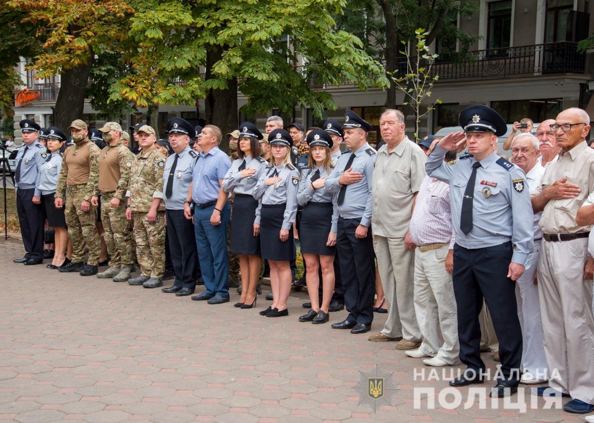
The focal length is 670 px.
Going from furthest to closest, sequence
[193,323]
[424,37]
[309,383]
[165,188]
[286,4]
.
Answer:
[424,37]
[286,4]
[165,188]
[193,323]
[309,383]

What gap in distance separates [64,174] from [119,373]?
587cm

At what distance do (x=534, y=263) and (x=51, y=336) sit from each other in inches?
192

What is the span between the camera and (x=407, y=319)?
676 centimetres

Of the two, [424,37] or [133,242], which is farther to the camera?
[424,37]

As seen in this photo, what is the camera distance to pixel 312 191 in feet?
24.7

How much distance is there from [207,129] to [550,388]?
17.7 ft

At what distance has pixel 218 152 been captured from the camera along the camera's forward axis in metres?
8.94

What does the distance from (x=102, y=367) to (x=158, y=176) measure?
403 cm

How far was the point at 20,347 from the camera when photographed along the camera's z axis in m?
6.66

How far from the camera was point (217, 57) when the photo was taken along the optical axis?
1557cm

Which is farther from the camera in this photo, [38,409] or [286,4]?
[286,4]

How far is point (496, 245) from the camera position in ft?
17.5

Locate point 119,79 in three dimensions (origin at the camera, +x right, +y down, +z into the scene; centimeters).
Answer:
(-437, -326, 1652)

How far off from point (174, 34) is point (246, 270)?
8.16 metres

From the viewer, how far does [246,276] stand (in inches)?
336

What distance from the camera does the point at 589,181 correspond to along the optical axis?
16.8 ft

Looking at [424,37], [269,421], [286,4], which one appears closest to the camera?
[269,421]

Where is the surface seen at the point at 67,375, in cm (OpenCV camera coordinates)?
(-199, 142, 580)

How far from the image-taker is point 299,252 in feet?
33.3

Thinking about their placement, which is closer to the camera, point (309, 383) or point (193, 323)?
point (309, 383)

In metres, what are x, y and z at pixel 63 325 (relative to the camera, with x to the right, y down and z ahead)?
(-2.61, 1.27, 7.48)

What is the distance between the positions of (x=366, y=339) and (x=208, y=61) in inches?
403
